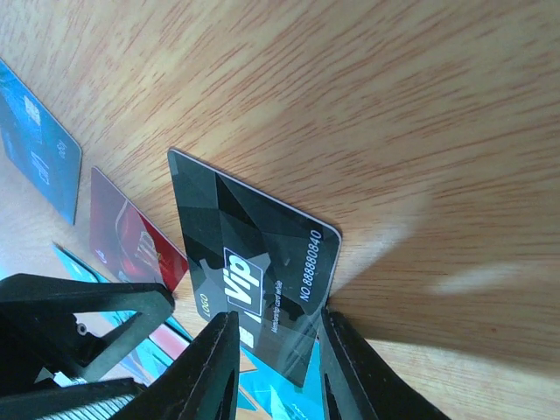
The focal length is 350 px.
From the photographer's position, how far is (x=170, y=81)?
0.079m

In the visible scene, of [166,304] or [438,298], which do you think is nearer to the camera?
[438,298]

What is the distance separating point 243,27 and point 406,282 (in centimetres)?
5.9

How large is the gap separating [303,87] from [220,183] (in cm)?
3.8

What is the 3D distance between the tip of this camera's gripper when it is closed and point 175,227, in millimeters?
51

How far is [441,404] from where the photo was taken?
89 millimetres

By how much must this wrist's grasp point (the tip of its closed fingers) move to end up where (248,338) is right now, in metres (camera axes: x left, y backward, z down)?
(0.012, -0.039, 0.017)

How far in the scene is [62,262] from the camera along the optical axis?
0.862 feet

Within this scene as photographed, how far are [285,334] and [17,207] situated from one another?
0.243m

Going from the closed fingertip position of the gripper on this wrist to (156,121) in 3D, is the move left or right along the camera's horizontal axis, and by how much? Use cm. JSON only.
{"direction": "left", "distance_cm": 3.3}

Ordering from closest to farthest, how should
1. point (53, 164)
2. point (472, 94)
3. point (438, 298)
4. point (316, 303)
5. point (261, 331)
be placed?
point (472, 94), point (438, 298), point (316, 303), point (261, 331), point (53, 164)

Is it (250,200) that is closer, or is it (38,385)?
(250,200)

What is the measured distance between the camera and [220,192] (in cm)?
9.2

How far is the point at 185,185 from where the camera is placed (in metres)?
0.100

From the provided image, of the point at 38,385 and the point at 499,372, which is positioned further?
the point at 38,385

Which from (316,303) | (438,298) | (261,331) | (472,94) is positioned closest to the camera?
(472,94)

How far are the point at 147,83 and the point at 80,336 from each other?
0.145 meters

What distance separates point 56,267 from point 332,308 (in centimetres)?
29.1

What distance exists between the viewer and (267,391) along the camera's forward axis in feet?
0.518

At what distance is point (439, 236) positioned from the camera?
6.1 cm

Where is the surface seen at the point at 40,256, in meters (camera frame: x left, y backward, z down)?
(0.216, -0.311, 0.045)

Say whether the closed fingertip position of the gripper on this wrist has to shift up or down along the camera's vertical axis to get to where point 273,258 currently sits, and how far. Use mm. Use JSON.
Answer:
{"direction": "up", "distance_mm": 20}

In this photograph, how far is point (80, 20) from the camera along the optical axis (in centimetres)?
8.6

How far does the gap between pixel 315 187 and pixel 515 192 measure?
3.5cm

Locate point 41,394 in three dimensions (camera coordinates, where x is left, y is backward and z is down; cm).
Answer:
(7.4, -10.7, 5.8)

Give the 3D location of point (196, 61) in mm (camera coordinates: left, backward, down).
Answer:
(17, -71, -30)

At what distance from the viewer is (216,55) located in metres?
0.067
